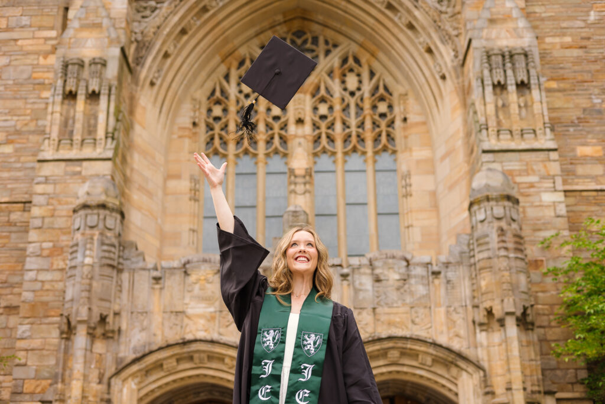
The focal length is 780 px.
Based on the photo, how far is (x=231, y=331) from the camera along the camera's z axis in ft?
36.1

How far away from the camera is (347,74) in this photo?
15.5 m

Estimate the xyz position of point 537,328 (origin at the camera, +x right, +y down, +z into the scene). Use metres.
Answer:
(3.33, 1.79, 11.09)

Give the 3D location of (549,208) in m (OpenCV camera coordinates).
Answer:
(3.67, 0.10, 11.64)

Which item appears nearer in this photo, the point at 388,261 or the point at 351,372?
the point at 351,372

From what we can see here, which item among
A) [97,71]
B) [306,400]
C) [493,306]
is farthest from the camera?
[97,71]

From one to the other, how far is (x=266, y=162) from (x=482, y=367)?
6.09 m

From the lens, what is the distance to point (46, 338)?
36.7 ft

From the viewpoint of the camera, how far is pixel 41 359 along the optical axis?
11094 mm

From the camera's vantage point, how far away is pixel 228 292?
11.5 feet

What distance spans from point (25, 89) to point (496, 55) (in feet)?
26.7

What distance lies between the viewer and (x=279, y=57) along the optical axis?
464 cm

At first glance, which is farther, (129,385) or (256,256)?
(129,385)

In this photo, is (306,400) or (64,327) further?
(64,327)

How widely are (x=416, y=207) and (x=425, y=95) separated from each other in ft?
7.08

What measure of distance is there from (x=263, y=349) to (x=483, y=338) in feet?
25.5

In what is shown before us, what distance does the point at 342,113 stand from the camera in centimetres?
1511

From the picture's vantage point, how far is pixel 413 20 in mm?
14258

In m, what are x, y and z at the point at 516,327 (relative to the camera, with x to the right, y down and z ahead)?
(2.78, 1.64, 10.19)

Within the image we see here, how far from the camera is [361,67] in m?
15.5

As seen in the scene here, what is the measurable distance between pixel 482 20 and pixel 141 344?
7.49 meters

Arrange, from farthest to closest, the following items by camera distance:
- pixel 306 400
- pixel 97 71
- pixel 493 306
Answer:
pixel 97 71 → pixel 493 306 → pixel 306 400

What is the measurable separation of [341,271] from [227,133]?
16.3ft
